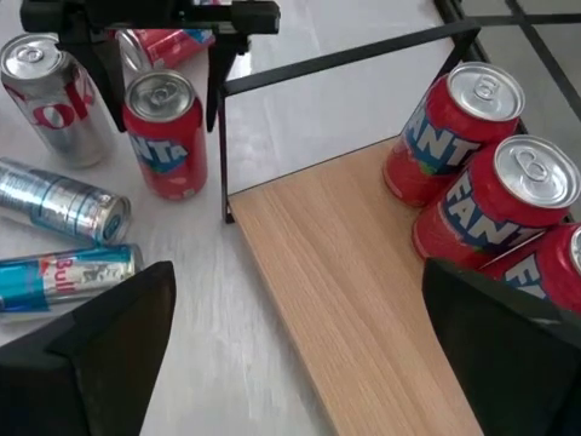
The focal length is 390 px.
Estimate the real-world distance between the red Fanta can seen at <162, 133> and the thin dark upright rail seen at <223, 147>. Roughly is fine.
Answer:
53 mm
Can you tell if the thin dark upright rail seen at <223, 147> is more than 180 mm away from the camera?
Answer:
yep
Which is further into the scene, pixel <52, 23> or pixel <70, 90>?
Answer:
pixel <70, 90>
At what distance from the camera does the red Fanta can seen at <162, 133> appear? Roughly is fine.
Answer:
296 mm
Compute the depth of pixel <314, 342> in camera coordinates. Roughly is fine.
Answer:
313 mm
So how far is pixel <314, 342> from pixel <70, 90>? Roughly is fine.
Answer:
285 mm
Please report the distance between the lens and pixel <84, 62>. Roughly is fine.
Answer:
274 mm
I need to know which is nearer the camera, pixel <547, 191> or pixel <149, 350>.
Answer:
pixel <149, 350>
